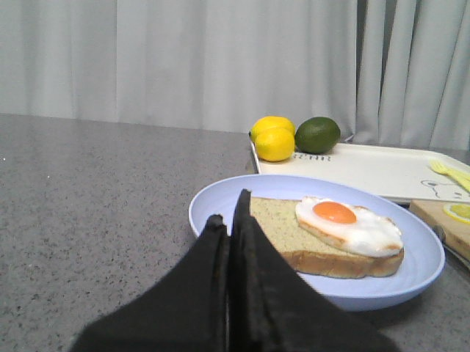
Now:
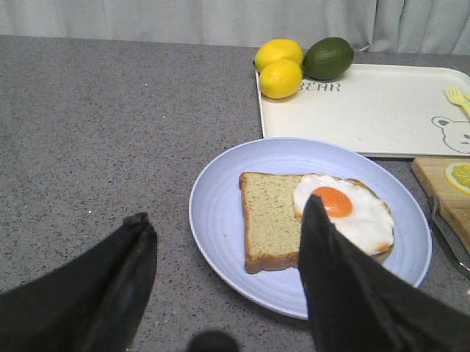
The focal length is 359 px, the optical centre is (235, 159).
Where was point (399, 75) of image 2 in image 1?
[384, 154]
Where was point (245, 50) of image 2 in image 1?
[240, 134]
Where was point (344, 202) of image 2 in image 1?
[348, 214]
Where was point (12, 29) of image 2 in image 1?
[26, 109]
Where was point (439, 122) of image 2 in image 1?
[428, 183]
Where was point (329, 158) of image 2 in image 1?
[327, 193]
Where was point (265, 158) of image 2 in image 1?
[264, 192]
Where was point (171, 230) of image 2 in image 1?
[167, 243]
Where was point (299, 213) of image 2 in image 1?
[304, 220]
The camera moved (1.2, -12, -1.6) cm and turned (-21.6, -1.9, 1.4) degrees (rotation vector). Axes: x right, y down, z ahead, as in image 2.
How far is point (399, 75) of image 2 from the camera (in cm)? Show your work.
Match in image 1: (384, 154)
Lens distortion: small
Corrected for the turn = (384, 154) rotated by (21.6, 1.9, -1.4) degrees = (410, 5)
Disparity in y = 5 - 75 = -70 px
Pixels from centre = 5 - 159 = -154 px
Depth = (focal length * move down - pixels from centre * move ahead) / disparity = (359 * (-12) - (-154) * (-1.6)) / (-70) = (-4308 - 246.4) / (-70) = -4554.4 / (-70) = 65.1 cm
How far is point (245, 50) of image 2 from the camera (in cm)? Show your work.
Match in image 1: (240, 134)
Lens distortion: small
Corrected for the turn = (240, 134) rotated by (21.6, 1.9, -1.4) degrees = (251, -13)
Disparity in y = -13 - 50 = -63 px
Pixels from centre = -13 - 159 = -172 px
Depth = (focal length * move down - pixels from centre * move ahead) / disparity = (359 * (-12) - (-172) * (-1.6)) / (-63) = (-4308 - 275.2) / (-63) = -4583.2 / (-63) = 72.7 cm
